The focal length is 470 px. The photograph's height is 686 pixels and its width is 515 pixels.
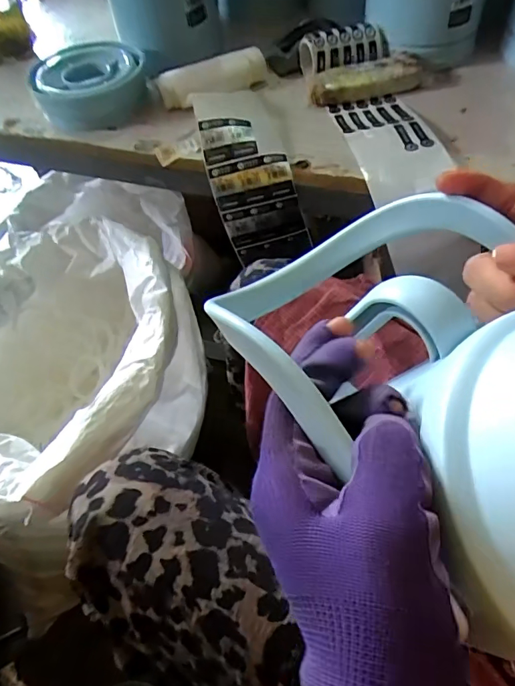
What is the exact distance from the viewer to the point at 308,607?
0.17 meters

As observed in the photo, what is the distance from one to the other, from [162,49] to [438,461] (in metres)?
0.76

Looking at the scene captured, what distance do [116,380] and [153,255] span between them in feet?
0.59

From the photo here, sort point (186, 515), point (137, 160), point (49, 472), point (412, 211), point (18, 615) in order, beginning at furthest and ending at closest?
point (18, 615), point (137, 160), point (49, 472), point (186, 515), point (412, 211)

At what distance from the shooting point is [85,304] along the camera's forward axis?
66.9 centimetres

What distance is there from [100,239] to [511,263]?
54.9 cm

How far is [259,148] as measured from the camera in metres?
0.55

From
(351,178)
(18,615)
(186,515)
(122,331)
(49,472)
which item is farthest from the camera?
(18,615)

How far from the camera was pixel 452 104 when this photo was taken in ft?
1.95

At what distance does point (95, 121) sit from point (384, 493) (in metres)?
0.62

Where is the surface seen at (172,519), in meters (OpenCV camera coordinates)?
(-0.064, 0.132, 0.354)

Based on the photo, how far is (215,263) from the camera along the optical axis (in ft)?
3.99

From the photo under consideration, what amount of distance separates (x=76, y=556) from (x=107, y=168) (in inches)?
18.65

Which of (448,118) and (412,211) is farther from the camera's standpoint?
(448,118)

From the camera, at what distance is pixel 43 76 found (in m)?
0.63

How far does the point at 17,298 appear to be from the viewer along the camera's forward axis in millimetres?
628

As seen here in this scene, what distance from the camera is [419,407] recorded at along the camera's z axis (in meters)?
0.20

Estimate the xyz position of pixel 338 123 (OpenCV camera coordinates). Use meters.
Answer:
(0.101, -0.275, 0.593)

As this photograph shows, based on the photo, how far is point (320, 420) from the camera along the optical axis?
196mm

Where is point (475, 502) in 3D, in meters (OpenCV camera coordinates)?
(0.080, 0.059, 0.174)

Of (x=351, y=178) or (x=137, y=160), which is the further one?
(x=137, y=160)

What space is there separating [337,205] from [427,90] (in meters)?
0.21
